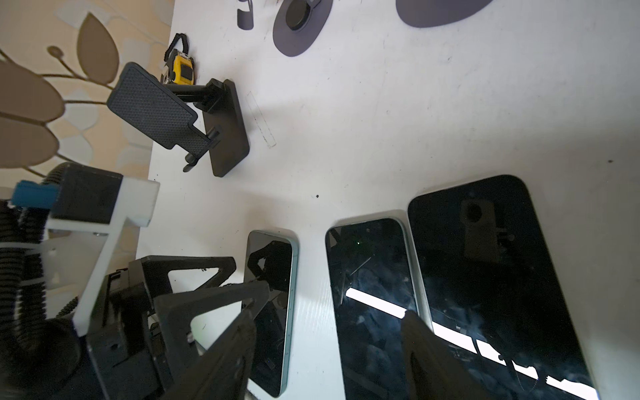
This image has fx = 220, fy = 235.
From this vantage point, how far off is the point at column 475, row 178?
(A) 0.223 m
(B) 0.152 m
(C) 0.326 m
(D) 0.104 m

(B) 0.152 m

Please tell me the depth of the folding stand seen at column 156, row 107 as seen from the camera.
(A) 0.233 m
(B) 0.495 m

(A) 0.233 m

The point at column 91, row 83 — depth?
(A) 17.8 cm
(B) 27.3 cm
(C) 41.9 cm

(C) 41.9 cm

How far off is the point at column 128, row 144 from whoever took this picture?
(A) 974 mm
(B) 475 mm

(B) 475 mm

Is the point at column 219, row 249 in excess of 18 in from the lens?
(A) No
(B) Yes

(A) No

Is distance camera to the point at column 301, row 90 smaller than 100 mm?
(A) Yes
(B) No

(B) No

